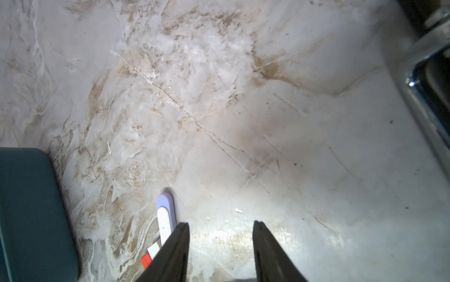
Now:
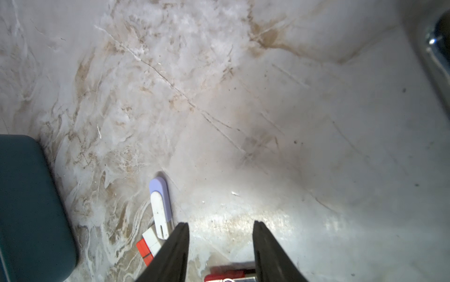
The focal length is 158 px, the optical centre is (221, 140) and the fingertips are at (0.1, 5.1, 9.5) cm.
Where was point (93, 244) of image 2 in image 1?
[97, 258]
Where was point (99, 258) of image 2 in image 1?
[102, 272]
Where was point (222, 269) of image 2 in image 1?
out of view
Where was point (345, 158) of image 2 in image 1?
[341, 180]
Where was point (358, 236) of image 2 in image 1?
[356, 255]
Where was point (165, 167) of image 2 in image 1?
[172, 184]
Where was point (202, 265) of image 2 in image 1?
[205, 281]
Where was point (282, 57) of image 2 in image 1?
[282, 88]
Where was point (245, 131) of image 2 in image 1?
[249, 153]
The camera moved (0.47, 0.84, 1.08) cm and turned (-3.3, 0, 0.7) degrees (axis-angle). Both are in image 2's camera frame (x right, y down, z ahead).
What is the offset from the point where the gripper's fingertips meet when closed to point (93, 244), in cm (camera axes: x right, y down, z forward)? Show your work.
Same point in image 1: (97, 258)
Lens distortion: small, but non-square pixels can throw off triangulation
Estimated depth ~ 22.1 cm
Right of the camera ~ -18.0 cm
Down from the camera ~ 13.6 cm
Offset = (right, down, depth) - fingertips = (-18.0, 13.6, 22.1) - (0.1, 5.1, 9.5) = (-18.1, 8.5, 12.6) cm
Between the fingers? no
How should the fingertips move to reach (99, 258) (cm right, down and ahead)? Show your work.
Same point in image 1: (102, 272)
Lens distortion: small, but non-square pixels can throw off triangulation
Estimated depth ~ 21.8 cm
Right of the camera ~ -16.9 cm
Down from the camera ~ 15.2 cm
Offset = (right, down, depth) - fingertips = (-16.9, 15.2, 21.8) - (0.1, 5.1, 9.5) = (-17.0, 10.1, 12.3) cm
Between the fingers? no
